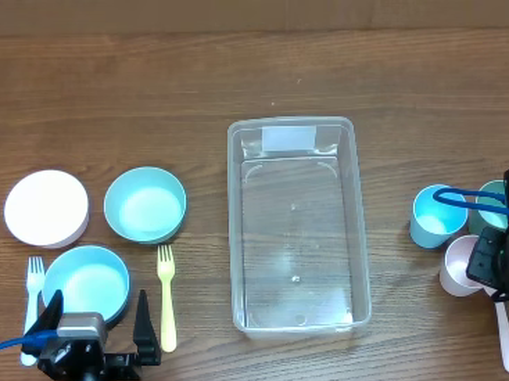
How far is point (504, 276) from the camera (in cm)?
75.3
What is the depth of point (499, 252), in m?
0.754
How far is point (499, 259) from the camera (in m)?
0.748
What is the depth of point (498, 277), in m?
0.776
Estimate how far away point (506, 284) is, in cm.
77.5
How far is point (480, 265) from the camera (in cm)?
78.5
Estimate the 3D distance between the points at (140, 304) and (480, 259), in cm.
41.6
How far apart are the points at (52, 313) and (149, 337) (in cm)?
12.4
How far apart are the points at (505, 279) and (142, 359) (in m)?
0.439
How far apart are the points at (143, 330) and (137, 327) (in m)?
0.008
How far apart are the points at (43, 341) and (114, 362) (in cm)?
9.0
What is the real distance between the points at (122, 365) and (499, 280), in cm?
45.8
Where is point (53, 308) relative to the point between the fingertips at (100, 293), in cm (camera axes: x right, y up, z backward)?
-4.7, -1.6, 2.5
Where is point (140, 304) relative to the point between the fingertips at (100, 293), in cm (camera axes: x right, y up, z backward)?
5.3, -1.1, 2.3
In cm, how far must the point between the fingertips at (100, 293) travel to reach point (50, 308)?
5.9
